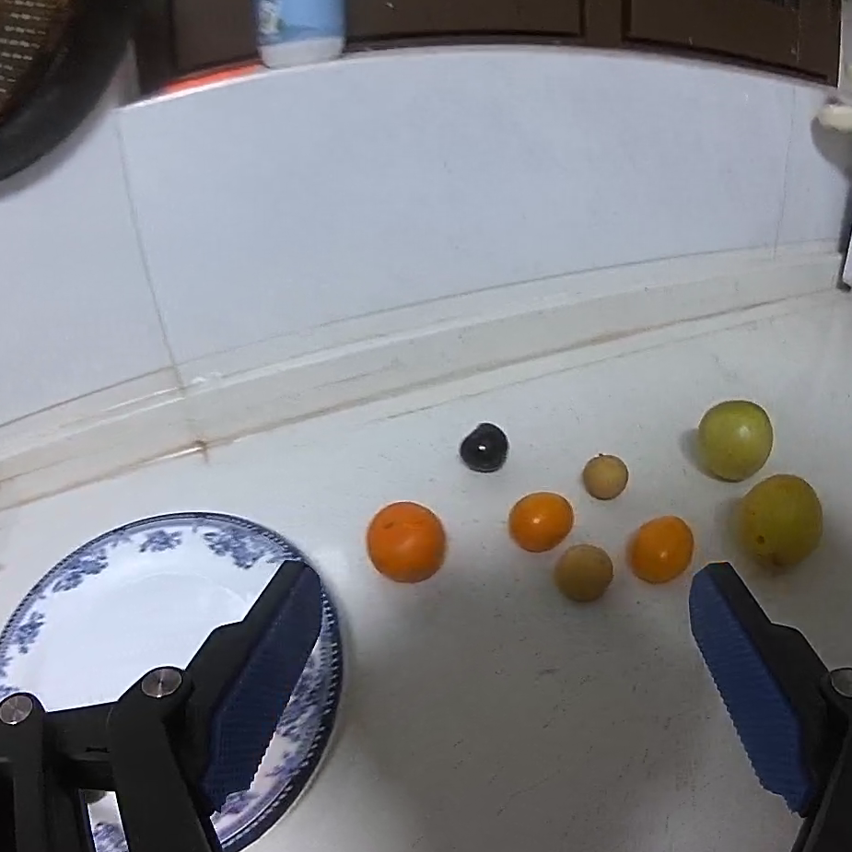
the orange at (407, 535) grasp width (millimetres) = 39
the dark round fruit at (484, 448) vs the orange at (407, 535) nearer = orange
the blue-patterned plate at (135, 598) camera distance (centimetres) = 25.6
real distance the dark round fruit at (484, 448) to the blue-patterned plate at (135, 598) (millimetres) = 226
